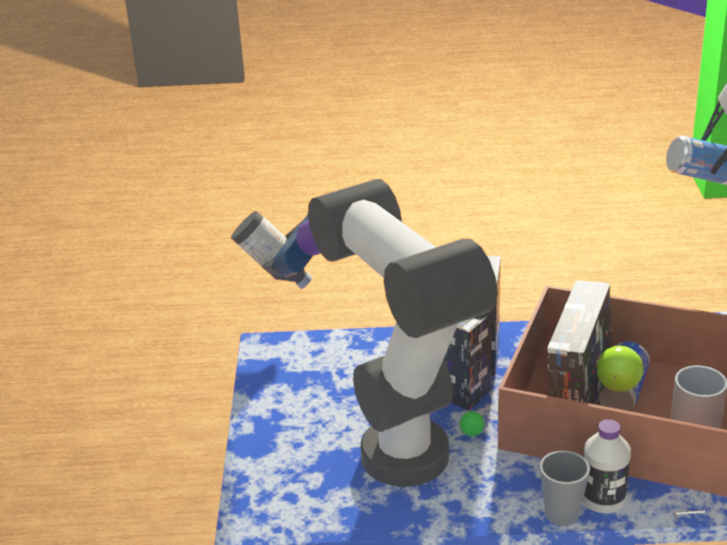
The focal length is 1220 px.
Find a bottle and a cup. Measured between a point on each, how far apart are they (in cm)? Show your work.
Bottle: at (607, 469), depth ~ 174.8 cm
Cup: at (563, 486), depth ~ 172.1 cm
Offset across the image ~ 7.0 cm
Depth offset = 174.8 - 172.1 = 2.7 cm
Distance = sqrt(offset across the image**2 + depth offset**2) = sqrt(7.0**2 + 2.7**2) = 7.5 cm
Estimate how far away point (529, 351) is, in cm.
201.9
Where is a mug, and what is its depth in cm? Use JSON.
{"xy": [699, 396], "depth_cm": 184.1}
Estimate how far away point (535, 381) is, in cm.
205.8
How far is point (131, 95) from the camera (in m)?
5.001
